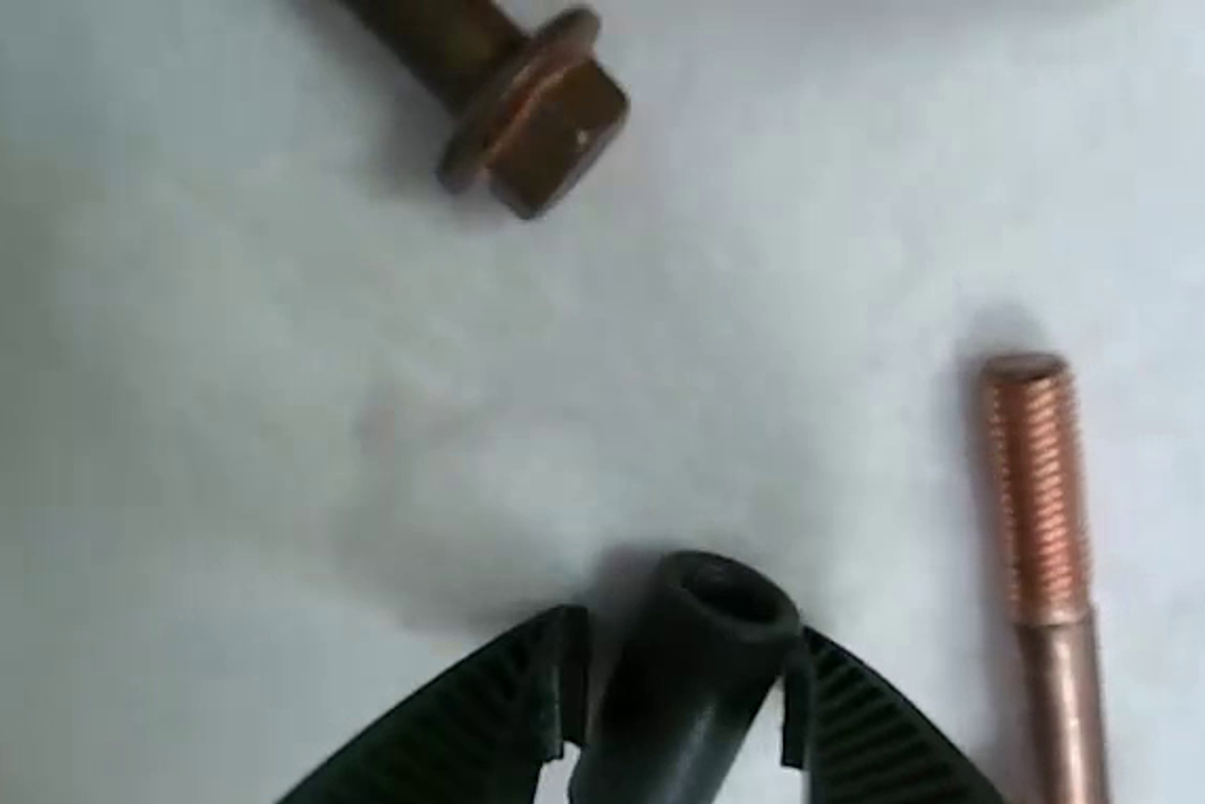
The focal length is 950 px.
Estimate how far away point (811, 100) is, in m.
0.10
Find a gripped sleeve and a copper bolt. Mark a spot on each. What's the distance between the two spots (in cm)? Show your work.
Gripped sleeve: pixel (674, 762), depth ≈ 12.3 cm
Copper bolt: pixel (1056, 634), depth ≈ 11.2 cm
Offset across the image ≈ 4.8 cm
Depth offset = 12.3 - 11.2 = 1.1 cm
Distance = √(offset across the image² + depth offset²) = √(4.8² + 1.1²) = 4.9 cm
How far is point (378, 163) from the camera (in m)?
0.10
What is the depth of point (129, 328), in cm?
11.3
